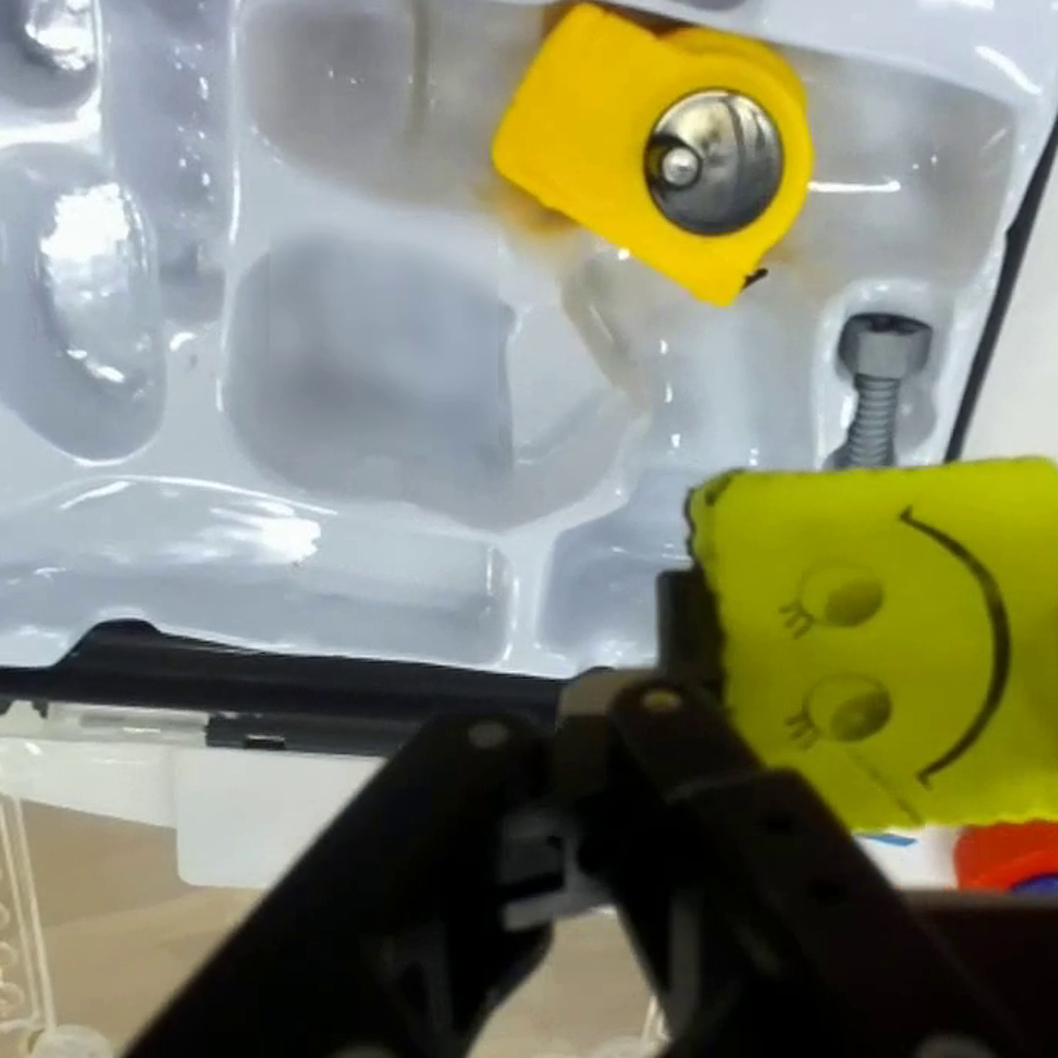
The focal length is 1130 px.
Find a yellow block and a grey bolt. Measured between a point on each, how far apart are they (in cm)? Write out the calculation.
Yellow block: pixel (881, 569), depth ≈ 15.7 cm
Grey bolt: pixel (887, 343), depth ≈ 25.3 cm
Offset across the image ≈ 4.9 cm
Depth offset = 25.3 - 15.7 = 9.6 cm
Total distance = sqrt(offset across the image^2 + depth offset^2) = sqrt(4.9^2 + 9.6^2) = 10.8 cm
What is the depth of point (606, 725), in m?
0.125
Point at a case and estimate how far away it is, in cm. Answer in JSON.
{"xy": [222, 427], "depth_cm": 26.3}
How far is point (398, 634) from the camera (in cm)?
29.7
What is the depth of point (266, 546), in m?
0.284
